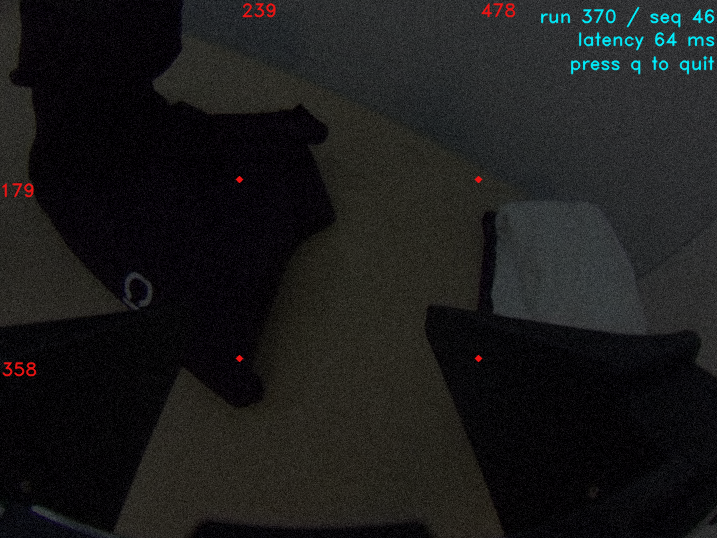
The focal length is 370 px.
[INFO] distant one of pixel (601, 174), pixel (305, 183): Pixel (601, 174)
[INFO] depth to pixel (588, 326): 11.4 in
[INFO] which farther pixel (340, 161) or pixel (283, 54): Pixel (283, 54)
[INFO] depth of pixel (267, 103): 16.5 in
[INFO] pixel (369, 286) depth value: 13.9 in
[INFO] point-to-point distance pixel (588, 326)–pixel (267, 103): 17.3 in
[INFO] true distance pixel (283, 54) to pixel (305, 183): 15.1 in
